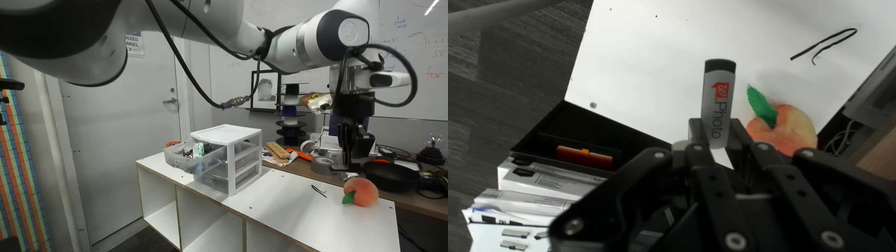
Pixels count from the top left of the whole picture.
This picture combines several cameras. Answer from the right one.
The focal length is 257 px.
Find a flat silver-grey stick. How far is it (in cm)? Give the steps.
Pixel: (717, 108)
Opposite edges: (713, 148), (720, 59)
Size in pixels = √((720 − 713)² + (148 − 59)²) = 89 px
Physical size ≈ 5.6 cm
Depth = focal length × physical size / size in pixels = 257 × 5.6 / 89 = 16.2 cm
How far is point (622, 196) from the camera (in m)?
0.091
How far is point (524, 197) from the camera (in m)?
0.969
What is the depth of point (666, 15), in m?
0.242
